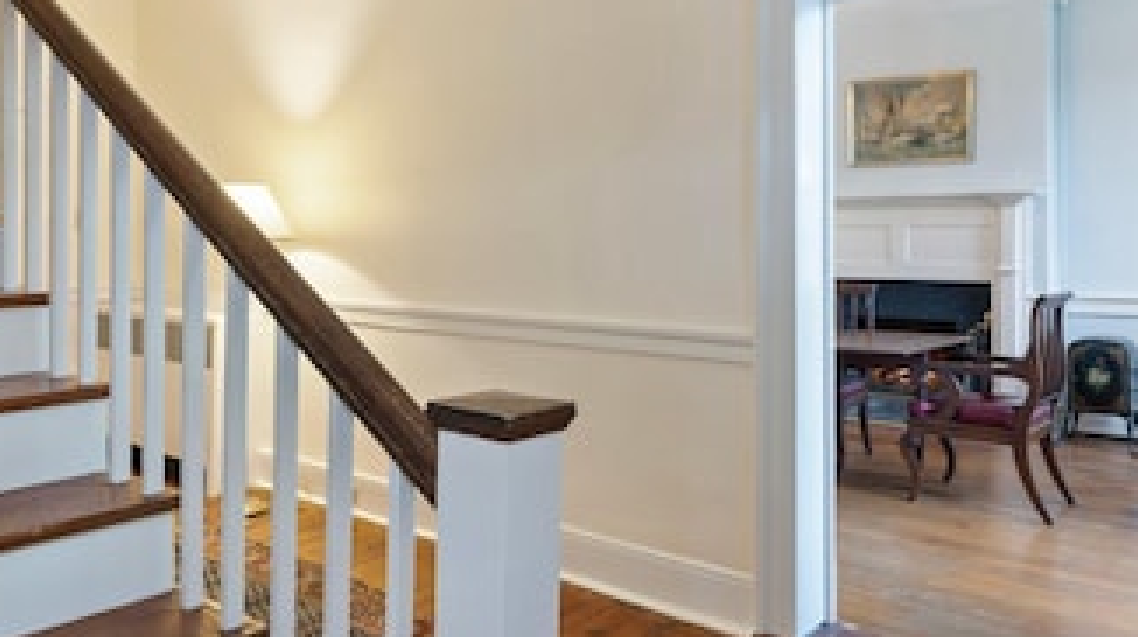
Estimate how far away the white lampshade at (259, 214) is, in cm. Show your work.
Edge pixels: (234, 181), (287, 239)
Physical size ≈ 32.9 cm
Size in pixels = √((287 − 234)² + (239 − 181)²) = 79 px
Focal length ≈ 960 px
Depth = focal length × physical size ÷ size in pixels = 960 × 32.9 ÷ 79 = 399.8 cm
